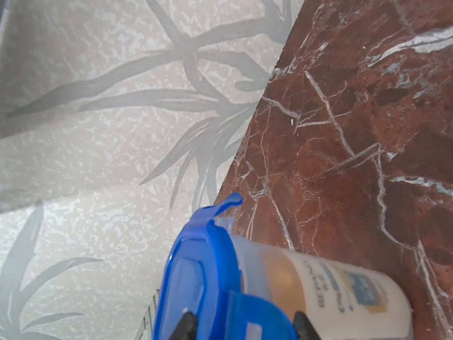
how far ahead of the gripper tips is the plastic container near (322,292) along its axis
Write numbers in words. three centimetres
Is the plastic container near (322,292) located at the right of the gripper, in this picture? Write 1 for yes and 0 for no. 1
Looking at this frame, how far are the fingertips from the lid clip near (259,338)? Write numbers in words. two centimetres
